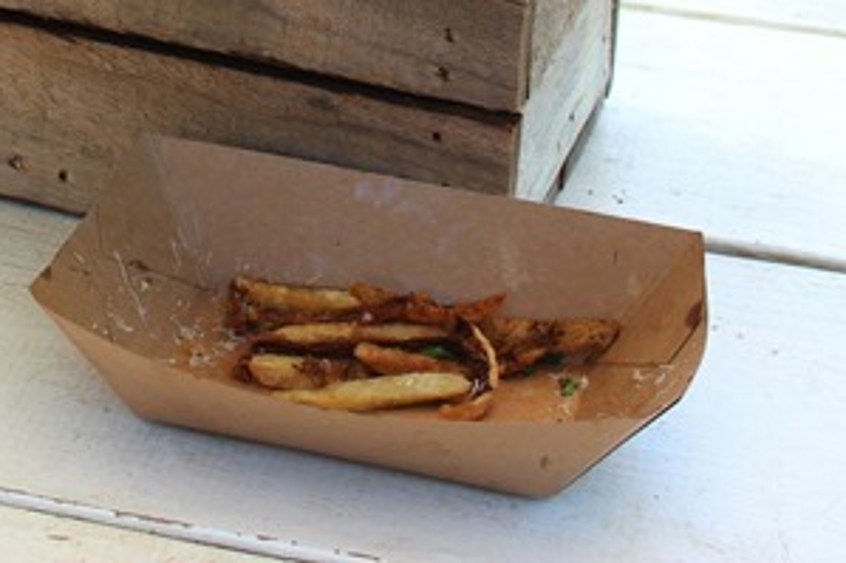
Query: distance from camera to the spot at (165, 309)?
1: 27.9 inches
2: 46.8 inches
3: 16.6 inches
Result: 2
Query: Tell me the distance from the camera to the kraft paper food tray.
1: 46.9 inches
2: 30.9 inches
Result: 1
Query: I want to know how far the spot at (12, 29) is from the camera.
1: 27.2 inches
2: 50.6 inches
Result: 2
Query: I'd like to know the distance between the spot at (165, 309) and the kraft paper food tray at (394, 244).
1: 3.3 inches
2: 1.6 inches
Result: 1
Query: Judge whether the spot at (94, 125) lies more than 90 inches away from the camera.
1: Yes
2: No
Result: 2
